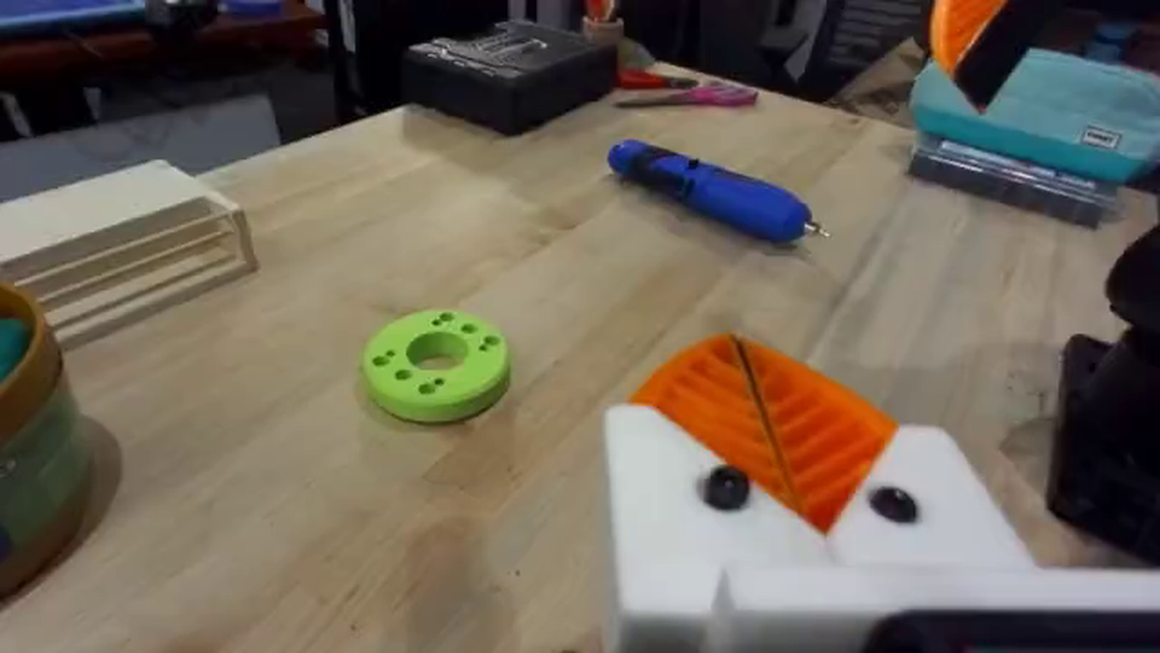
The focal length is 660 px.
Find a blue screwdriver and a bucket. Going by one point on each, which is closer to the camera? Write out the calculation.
Blue screwdriver: at (734, 198), depth ≈ 57.8 cm
Bucket: at (42, 443), depth ≈ 27.4 cm
Depths: 27.4 < 57.8
Closer to the camera: bucket
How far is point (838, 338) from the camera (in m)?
0.485
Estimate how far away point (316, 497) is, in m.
0.340
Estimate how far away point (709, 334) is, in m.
0.477
